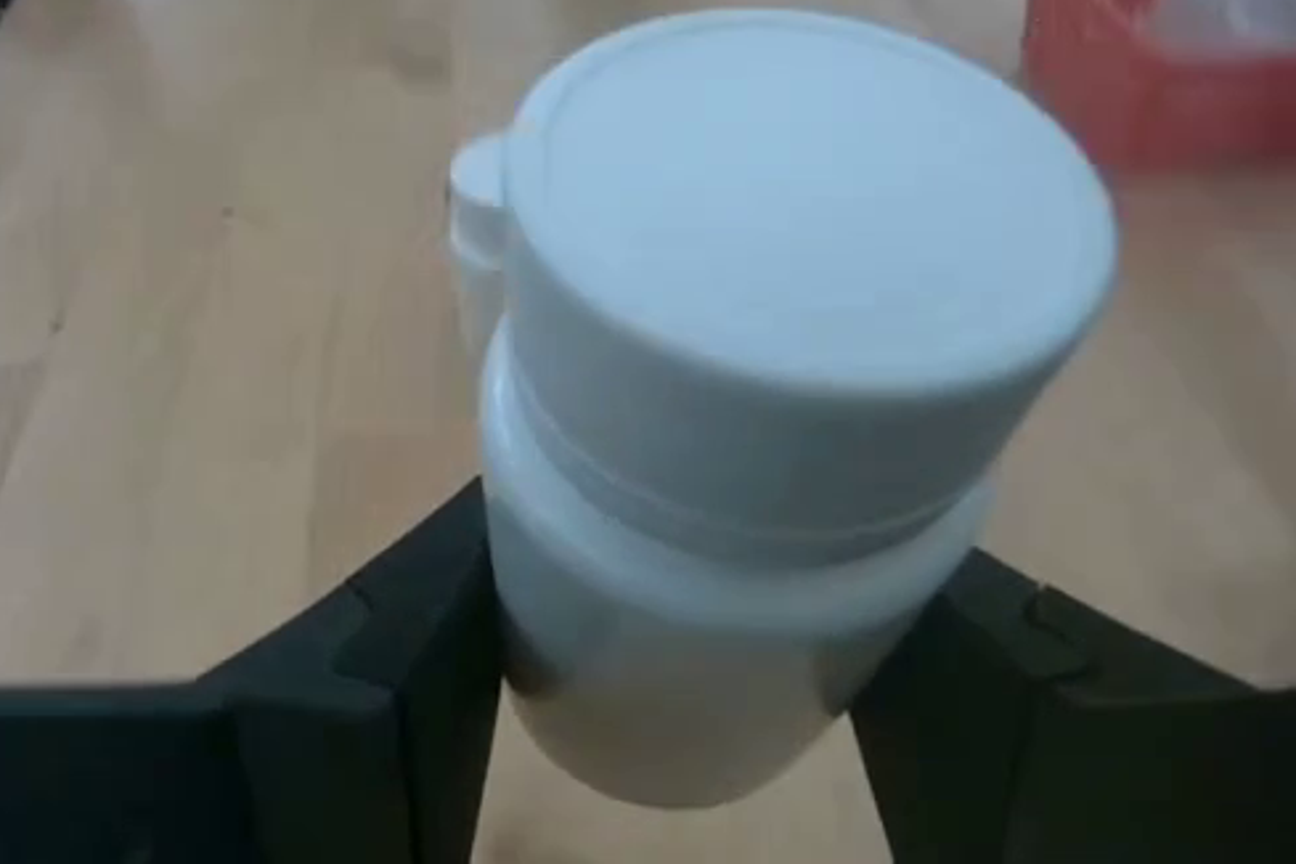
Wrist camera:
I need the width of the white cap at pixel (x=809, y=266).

36 millimeters

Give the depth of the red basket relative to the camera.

331 millimeters

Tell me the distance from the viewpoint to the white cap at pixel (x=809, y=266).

51 millimeters

